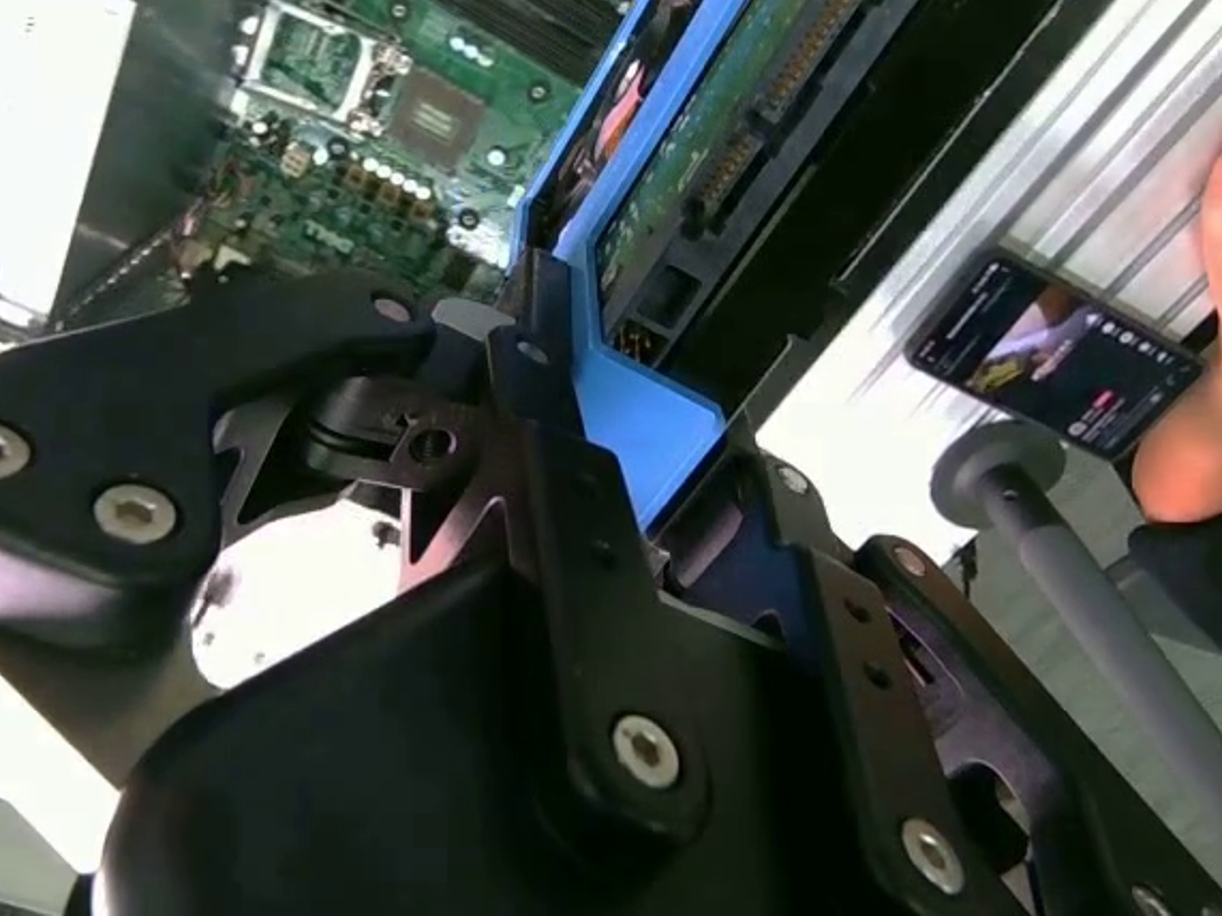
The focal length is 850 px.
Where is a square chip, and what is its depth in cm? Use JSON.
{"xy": [437, 118], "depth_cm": 42.1}
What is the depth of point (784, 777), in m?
0.076
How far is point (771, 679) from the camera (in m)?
0.087
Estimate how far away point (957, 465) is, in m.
0.530
